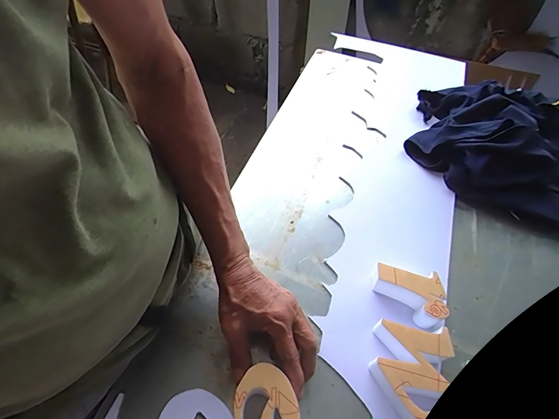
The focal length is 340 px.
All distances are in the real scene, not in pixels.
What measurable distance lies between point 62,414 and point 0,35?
0.340m

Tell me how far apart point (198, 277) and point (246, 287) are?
0.112 metres

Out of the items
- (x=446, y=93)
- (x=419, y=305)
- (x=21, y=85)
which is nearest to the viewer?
(x=21, y=85)

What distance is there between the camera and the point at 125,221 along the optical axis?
0.264 meters

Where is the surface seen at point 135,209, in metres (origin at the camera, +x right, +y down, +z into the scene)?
(-0.114, 0.000, 0.272)

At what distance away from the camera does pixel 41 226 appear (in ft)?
0.712

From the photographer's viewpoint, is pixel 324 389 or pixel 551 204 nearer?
pixel 324 389

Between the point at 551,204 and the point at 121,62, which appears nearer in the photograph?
the point at 121,62

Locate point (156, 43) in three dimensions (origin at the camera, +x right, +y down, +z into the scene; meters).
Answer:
(-0.106, -0.145, 0.295)

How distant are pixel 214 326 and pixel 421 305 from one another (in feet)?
0.864

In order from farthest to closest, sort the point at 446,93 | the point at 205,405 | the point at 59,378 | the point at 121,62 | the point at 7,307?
the point at 446,93
the point at 205,405
the point at 121,62
the point at 59,378
the point at 7,307

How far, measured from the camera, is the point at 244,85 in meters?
1.742

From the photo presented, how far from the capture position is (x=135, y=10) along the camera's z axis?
10.39 inches

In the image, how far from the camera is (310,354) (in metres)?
0.383

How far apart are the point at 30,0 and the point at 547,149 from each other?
2.219ft

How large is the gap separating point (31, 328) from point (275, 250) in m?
0.315

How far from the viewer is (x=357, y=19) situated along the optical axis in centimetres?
127.1

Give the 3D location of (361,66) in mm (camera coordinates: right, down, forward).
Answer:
(187, -326, 753)

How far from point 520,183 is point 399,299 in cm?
29.2

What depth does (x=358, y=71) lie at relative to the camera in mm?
744

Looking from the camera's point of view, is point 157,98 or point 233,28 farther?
point 233,28

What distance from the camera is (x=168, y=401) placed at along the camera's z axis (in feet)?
1.248

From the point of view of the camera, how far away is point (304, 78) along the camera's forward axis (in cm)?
75.2
